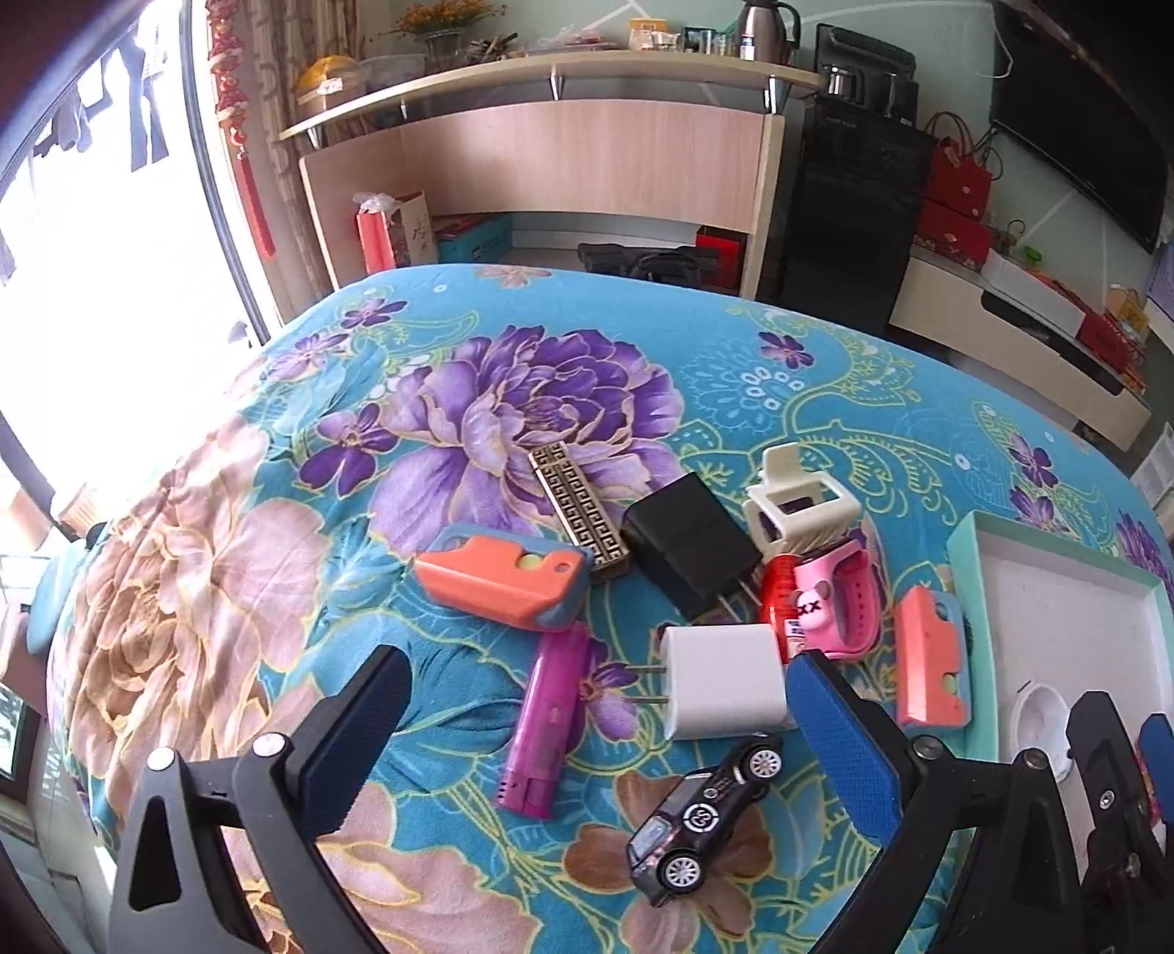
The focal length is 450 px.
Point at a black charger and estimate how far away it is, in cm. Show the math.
Pixel: (682, 538)
Edge pixels: (648, 496), (728, 594)
Size in pixels = √((728 − 648)² + (594 − 496)²) = 127 px
Actual size ≈ 5.3 cm
Depth = focal length × actual size ÷ size in pixels = 450 × 5.3 ÷ 127 = 18.8 cm
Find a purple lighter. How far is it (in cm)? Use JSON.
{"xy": [532, 770], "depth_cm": 13.8}
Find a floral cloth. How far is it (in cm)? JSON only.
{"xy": [234, 601], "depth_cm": 18.2}
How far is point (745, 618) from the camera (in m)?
0.184
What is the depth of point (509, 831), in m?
0.131
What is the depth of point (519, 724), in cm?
15.2
